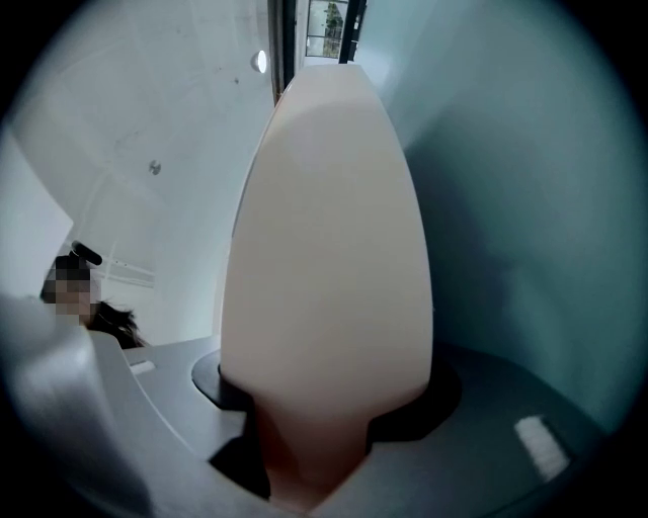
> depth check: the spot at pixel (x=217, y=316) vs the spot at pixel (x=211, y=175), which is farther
The spot at pixel (x=211, y=175), I'd say.
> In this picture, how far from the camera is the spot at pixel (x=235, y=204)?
Roughly 219 centimetres.
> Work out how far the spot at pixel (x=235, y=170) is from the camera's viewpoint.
Estimated at 230 centimetres.
